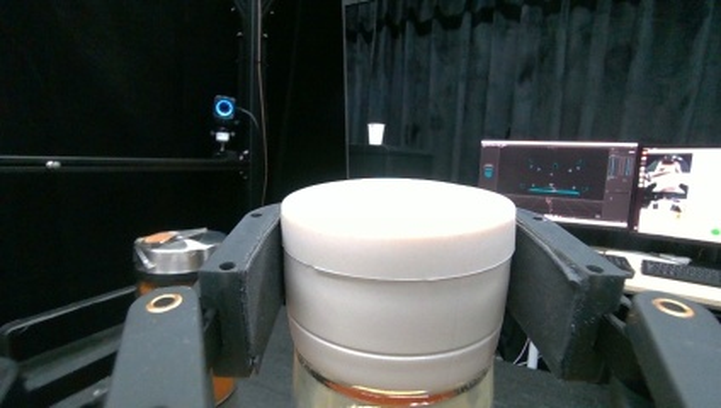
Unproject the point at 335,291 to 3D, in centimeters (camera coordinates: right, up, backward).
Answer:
(-0.5, -1.7, -7.1)

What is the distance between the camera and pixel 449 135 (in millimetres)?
1843

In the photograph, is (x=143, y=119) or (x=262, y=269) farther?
(x=143, y=119)

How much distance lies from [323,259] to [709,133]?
1812 mm

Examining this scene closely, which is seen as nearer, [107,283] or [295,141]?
[107,283]

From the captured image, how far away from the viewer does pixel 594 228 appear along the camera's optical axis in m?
1.491

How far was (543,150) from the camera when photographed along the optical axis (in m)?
1.555

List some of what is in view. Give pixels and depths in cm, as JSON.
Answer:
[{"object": "jar", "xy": [397, 281], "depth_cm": 6.7}]

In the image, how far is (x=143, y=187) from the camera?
42.24 inches

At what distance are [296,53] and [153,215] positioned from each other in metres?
0.740

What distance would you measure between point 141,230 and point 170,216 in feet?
0.327

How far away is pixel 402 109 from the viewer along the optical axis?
76.36 inches

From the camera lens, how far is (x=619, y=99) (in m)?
1.458

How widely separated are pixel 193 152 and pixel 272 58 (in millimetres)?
457

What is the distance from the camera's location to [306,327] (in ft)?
0.255

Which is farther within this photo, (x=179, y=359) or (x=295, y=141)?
(x=295, y=141)

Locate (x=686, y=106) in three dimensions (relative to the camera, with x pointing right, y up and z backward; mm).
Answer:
(1210, 362, -1362)

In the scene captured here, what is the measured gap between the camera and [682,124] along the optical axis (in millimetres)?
1371
